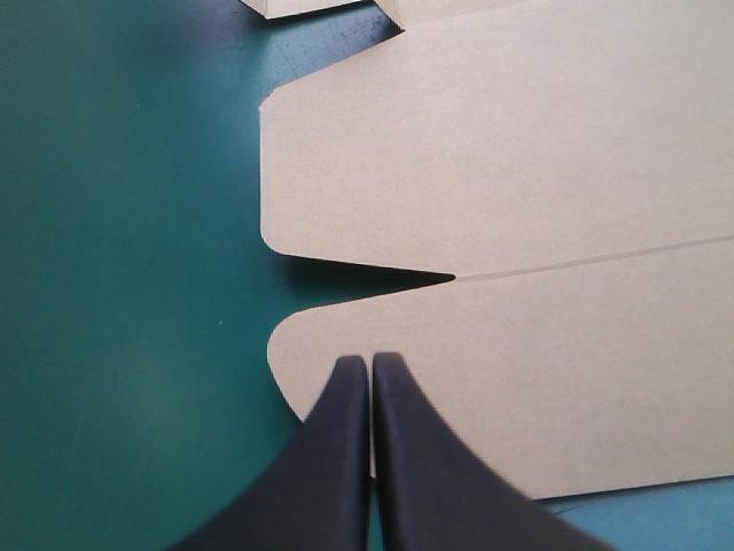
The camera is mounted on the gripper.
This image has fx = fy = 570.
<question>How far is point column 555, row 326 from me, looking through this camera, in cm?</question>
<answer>approx. 27.3 centimeters</answer>
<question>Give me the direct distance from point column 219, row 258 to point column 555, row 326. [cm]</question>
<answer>approx. 18.9 centimeters</answer>
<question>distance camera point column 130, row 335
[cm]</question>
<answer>approx. 31.6 centimeters</answer>
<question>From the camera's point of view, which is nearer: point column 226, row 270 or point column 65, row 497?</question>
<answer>point column 65, row 497</answer>
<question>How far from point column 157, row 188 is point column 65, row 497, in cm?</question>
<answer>approx. 18.7 centimeters</answer>
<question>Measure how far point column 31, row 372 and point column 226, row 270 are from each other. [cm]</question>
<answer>approx. 11.8 centimeters</answer>
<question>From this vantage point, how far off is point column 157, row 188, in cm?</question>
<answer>approx. 37.4 centimeters</answer>
